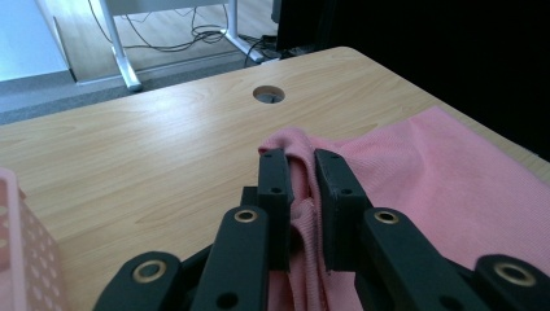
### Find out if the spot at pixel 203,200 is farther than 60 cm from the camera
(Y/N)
N.

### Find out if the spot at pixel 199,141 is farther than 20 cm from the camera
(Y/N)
Y.

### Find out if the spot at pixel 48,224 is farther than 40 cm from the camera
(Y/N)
N.

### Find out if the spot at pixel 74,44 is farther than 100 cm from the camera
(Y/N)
Y.

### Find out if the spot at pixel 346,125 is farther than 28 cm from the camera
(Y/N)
Y.

